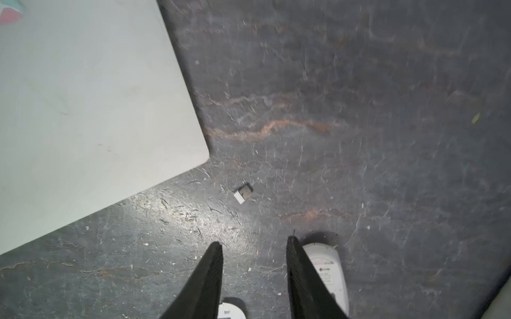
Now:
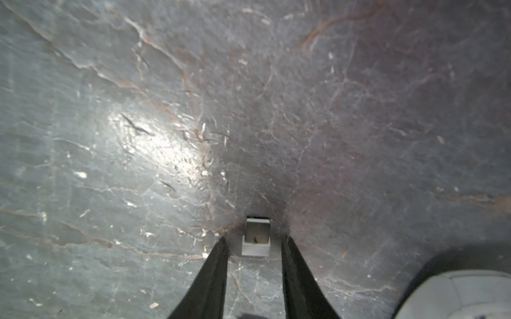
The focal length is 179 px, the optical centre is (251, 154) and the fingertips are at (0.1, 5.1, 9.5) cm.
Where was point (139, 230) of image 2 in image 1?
[169, 263]
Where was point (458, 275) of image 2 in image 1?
[308, 245]
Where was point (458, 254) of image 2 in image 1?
[305, 239]
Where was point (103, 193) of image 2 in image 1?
[154, 249]
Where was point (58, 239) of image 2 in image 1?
[137, 276]
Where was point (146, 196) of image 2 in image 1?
[171, 247]
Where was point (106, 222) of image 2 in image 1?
[156, 262]
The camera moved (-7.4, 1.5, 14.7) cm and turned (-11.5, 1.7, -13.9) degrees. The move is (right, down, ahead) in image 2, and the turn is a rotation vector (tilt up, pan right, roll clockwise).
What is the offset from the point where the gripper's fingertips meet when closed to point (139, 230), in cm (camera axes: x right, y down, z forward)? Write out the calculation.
In image 1: (169, 263)
Lens distortion: small, but non-square pixels can throw off triangulation
Depth by eye ≈ 9.3 cm
Right of the camera ≈ -5.9 cm
Down from the camera ≈ 3.7 cm
Offset = (right, down, depth) - fingertips = (-5.9, 3.7, 9.3) - (0.1, 5.1, 9.5) = (-6.0, -1.4, -0.2) cm
Between the fingers? no
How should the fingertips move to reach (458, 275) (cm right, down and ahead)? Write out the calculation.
In image 1: (308, 245)
Lens distortion: small
With the camera's turn undone = (308, 245) rotated by (11.5, -1.7, 13.9) degrees = (281, 212)
Disparity in x = 281 - 458 = -177 px
Pixels from centre = 281 - 251 = 30 px
Depth = (focal length * move right - pixels from centre * move ahead) / disparity = (179 * (-7.4) - 30 * 14.7) / (-177) = (-1324.6 - 441) / (-177) = -1765.6 / (-177) = 10.0 cm
Right of the camera ≈ 11.6 cm
Down from the camera ≈ 6.3 cm
Offset = (right, down, depth) - fingertips = (11.6, 6.3, 10.0) - (0.1, 5.1, 9.5) = (11.5, 1.2, 0.5) cm
Between the fingers? no
